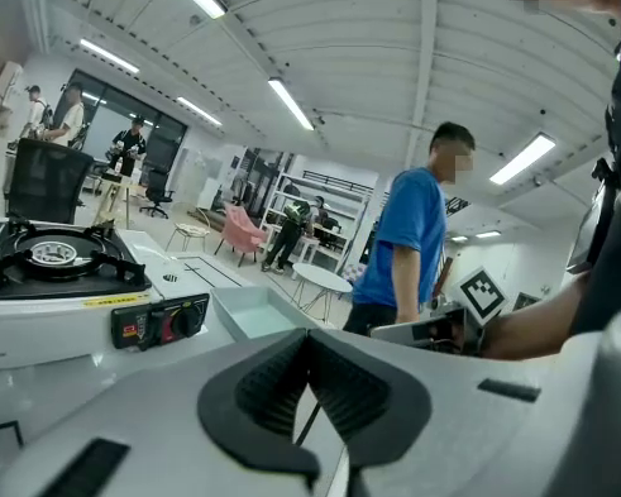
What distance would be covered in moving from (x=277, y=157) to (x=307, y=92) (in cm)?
268.5

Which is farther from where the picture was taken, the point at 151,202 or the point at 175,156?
the point at 175,156

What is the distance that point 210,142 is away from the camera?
4.566 m

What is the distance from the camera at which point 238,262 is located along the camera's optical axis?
3014 millimetres

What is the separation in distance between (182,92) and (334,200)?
167.47 inches

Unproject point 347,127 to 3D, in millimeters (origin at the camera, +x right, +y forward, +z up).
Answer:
(664, 3017, 2167)

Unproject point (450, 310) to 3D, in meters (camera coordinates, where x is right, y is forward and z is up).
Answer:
(0.173, 0.202, -0.078)

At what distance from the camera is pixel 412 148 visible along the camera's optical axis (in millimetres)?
2676

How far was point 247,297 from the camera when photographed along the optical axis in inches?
16.60

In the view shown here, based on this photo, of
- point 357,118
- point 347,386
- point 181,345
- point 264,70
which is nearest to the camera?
point 347,386

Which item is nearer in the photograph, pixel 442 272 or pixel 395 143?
pixel 395 143

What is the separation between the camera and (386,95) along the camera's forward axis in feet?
6.367

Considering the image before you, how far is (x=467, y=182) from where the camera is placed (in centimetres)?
294.4

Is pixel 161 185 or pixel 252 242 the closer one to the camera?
pixel 252 242

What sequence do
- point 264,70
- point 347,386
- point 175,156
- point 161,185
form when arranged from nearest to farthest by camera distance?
point 347,386 < point 264,70 < point 161,185 < point 175,156

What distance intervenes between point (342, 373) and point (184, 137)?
20.165ft

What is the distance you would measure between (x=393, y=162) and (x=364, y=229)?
159.4 centimetres

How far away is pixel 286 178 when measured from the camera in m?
4.110

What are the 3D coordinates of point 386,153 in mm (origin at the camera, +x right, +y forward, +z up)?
(1544, 3462, 1909)

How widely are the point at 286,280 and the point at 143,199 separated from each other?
13.253ft

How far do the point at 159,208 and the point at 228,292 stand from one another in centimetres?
476.8

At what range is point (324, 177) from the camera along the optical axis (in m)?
4.921

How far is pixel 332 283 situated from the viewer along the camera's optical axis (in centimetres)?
137.9
